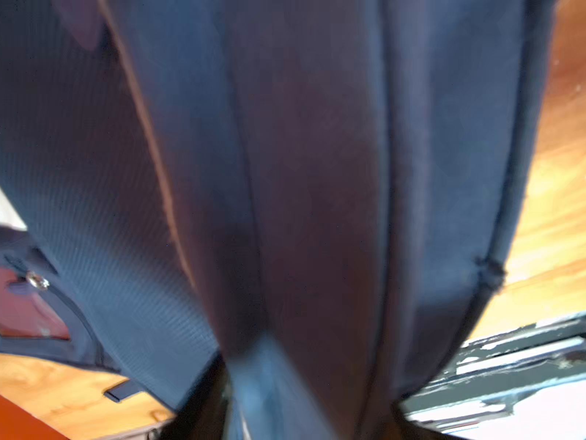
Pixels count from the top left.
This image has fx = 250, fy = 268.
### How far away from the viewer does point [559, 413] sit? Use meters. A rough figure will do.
0.38 m

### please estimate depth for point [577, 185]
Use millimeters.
217 mm

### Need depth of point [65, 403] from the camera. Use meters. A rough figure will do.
0.39 m

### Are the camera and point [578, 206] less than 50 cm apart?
yes

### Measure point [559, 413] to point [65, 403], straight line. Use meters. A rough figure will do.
0.74 m

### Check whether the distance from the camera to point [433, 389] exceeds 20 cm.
yes

